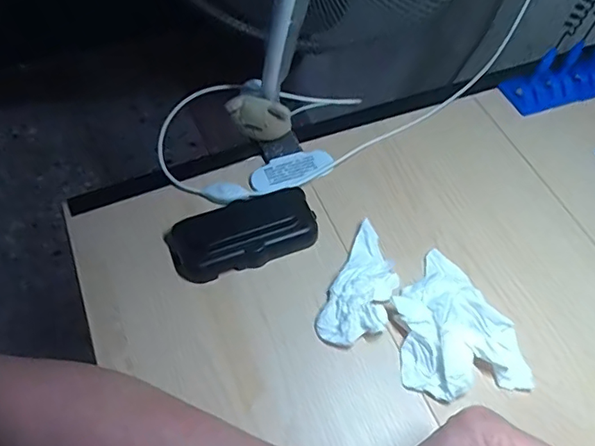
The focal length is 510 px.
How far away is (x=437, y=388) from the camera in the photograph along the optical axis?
337mm

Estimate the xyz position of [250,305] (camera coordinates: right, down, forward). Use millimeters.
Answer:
(-35, 61, 375)

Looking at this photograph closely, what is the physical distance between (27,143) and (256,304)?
125.5 cm

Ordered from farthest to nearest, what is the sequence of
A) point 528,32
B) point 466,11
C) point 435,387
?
point 466,11 → point 528,32 → point 435,387

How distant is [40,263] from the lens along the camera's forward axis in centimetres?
117.4

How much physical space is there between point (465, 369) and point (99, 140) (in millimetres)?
1294

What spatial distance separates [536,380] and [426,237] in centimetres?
13.0

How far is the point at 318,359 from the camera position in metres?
0.351

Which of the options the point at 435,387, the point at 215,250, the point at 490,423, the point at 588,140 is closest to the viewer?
the point at 490,423

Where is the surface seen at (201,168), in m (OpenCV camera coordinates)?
(-0.082, -0.046, 0.432)

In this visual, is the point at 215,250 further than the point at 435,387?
Yes

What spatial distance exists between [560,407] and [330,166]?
247mm

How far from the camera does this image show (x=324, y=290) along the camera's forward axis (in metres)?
0.375

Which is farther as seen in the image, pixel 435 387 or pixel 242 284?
pixel 242 284

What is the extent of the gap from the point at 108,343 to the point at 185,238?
0.091 meters

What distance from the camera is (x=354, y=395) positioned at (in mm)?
341

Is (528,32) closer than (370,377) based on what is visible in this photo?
No

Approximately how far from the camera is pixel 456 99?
0.493 metres

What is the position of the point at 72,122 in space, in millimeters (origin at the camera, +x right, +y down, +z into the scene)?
(-621, -279, 1405)

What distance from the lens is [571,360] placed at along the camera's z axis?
0.359 m

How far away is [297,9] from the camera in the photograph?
0.342m

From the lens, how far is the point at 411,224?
16.52 inches

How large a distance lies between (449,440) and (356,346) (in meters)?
0.111
